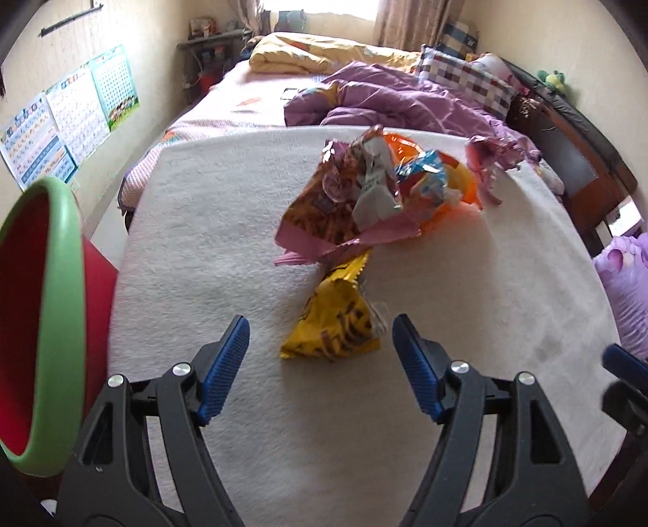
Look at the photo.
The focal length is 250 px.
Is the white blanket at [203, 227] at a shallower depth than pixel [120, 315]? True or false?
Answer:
false
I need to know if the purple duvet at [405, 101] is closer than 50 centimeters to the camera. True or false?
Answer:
false
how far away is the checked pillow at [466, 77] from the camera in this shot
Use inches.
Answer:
roughly 41.7 inches
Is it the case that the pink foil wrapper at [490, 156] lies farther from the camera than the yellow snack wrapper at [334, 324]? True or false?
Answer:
true
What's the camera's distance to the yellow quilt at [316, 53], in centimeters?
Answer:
roughly 124.1 centimeters
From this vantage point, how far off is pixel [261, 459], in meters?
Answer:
roughly 0.093 meters
